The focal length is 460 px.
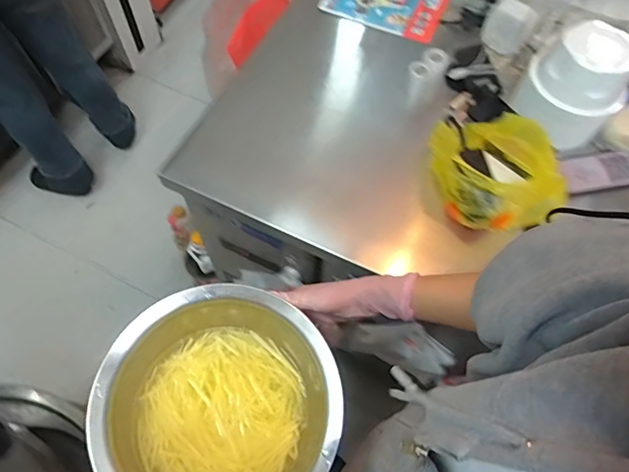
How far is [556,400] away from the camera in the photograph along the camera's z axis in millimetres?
241

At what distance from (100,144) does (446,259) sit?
1.372 meters

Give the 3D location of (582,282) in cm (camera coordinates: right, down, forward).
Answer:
(16.8, 2.9, 28.9)

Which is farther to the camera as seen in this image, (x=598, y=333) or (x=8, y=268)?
(x=8, y=268)

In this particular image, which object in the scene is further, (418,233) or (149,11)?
(149,11)

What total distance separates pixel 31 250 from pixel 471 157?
147.0cm

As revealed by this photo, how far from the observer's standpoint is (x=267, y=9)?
111.8 cm

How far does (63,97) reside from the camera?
1.539 metres

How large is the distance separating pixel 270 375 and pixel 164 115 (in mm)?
1535

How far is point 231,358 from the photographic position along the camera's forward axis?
60.1 cm

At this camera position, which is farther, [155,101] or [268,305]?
[155,101]

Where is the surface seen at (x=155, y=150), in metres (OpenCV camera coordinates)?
(-0.631, -0.339, 1.820)

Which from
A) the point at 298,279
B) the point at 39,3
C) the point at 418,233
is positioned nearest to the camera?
the point at 418,233

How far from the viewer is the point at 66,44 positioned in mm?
1376

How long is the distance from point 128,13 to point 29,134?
71.1 cm

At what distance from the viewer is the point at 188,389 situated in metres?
0.575

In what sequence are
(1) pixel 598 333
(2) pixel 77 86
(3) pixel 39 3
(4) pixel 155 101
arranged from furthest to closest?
(4) pixel 155 101 > (2) pixel 77 86 > (3) pixel 39 3 > (1) pixel 598 333

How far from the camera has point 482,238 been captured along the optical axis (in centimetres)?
78.5

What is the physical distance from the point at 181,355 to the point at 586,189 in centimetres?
76.6

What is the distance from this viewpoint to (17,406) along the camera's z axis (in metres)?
0.852

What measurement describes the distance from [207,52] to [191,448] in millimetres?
958

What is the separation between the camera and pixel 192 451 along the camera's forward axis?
0.551 metres

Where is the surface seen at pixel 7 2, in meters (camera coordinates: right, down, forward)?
(-0.765, -0.583, 1.147)
